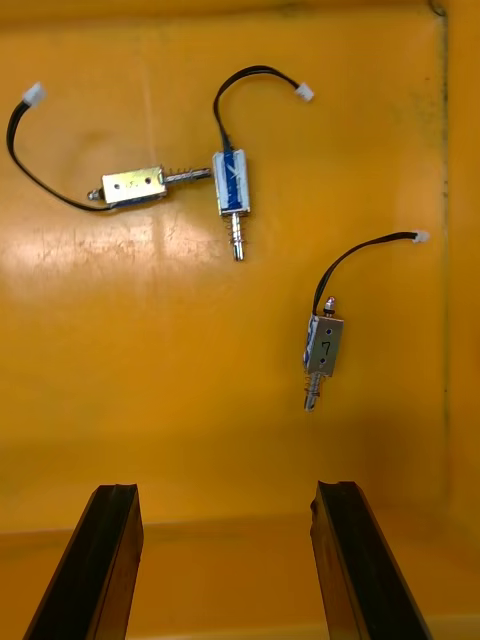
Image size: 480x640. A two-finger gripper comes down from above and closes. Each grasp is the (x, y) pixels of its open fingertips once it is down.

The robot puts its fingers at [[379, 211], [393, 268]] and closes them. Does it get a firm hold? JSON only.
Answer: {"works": true}

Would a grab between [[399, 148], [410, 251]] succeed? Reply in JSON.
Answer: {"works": false, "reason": "slips"}

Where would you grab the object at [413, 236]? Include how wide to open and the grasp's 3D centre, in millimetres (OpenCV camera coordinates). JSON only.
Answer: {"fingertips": [[384, 212], [390, 264]], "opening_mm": 27, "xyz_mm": [81, -37, 202]}

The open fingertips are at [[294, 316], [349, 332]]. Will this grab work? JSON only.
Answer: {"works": true}

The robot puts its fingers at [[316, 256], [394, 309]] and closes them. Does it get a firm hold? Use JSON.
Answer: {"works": false, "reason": "misses"}

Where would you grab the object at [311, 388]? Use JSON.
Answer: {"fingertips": [[279, 355], [347, 366]]}

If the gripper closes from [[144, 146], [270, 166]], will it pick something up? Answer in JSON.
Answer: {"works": true}

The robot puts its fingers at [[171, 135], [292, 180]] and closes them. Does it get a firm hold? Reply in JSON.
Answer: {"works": true}

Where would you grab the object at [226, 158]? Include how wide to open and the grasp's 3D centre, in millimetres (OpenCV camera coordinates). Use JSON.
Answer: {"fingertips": [[178, 135], [276, 228]], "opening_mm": 67, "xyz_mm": [-1, -64, 197]}

